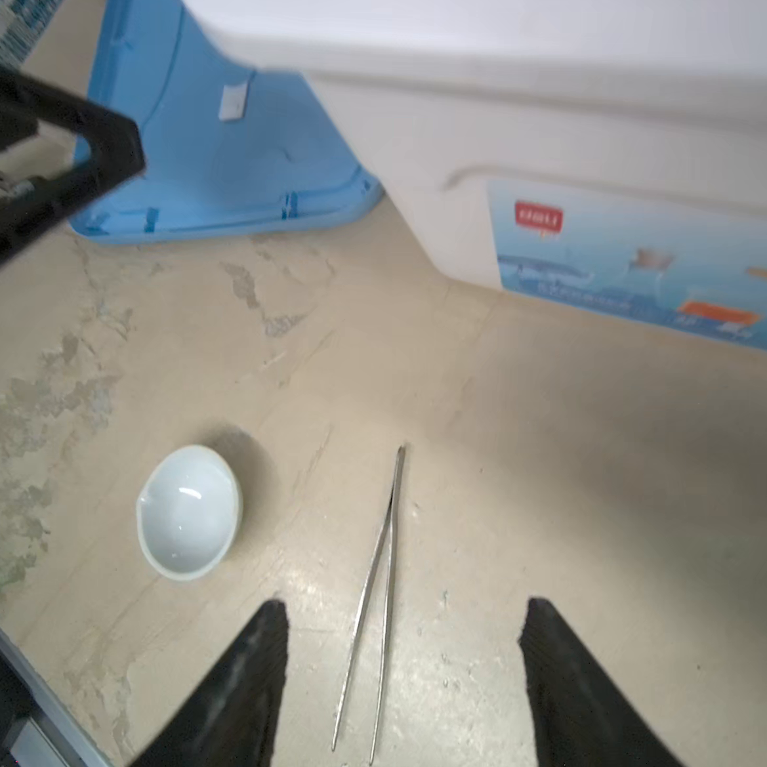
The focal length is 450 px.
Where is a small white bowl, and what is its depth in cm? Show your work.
Location: (192, 497)
Endpoints: (155, 568), (222, 458)
Span in pixels = √((222 − 155)² + (568 − 458)²) = 129 px
Physical span ≈ 6.6 cm
Distance = focal length × physical span ÷ span in pixels = 450 × 6.6 ÷ 129 = 23.0 cm
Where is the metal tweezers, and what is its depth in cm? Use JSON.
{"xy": [393, 500], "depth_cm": 23.4}
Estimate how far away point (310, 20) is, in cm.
8.2
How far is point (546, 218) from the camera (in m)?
0.139
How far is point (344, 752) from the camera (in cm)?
21.8
